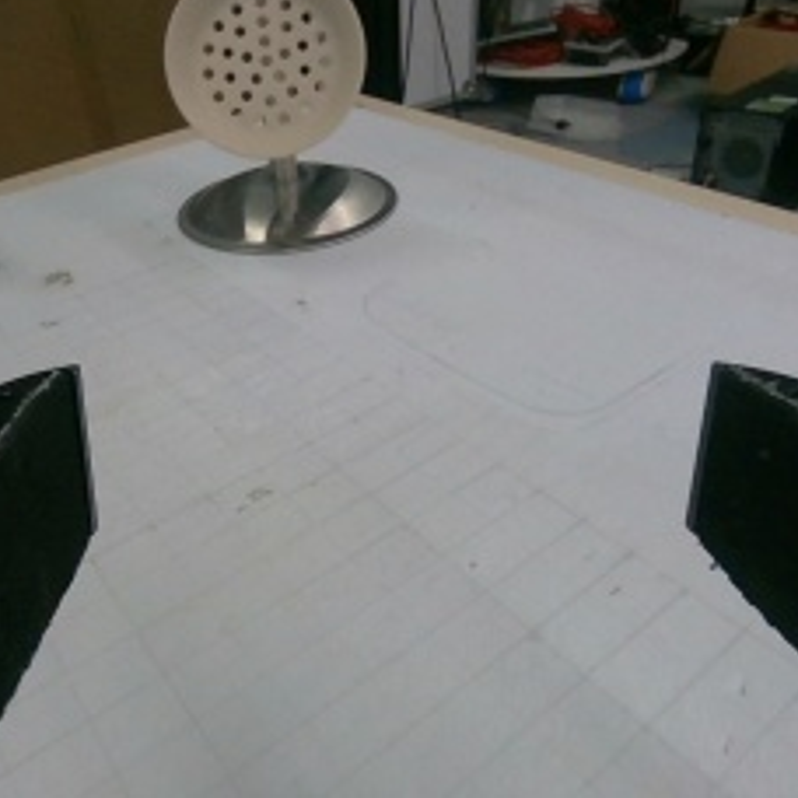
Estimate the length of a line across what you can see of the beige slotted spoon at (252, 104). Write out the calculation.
Physical size ~ 10.5 cm
Endpoints: (180, 111), (354, 95)
Size in the image = sqrt((354 - 180)**2 + (111 - 95)**2) = 175 px
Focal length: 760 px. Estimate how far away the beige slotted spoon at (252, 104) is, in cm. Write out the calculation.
Depth = focal length * physical size / size in the image = 760 * 10.5 / 175 = 45.6 cm
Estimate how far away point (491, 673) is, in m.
0.217
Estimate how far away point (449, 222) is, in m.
0.471
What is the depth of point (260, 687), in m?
0.219
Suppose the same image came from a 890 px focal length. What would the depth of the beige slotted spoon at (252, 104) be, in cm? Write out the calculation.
Depth = focal length * physical size / size in the image = 890 * 10.5 / 175 = 53.4 cm
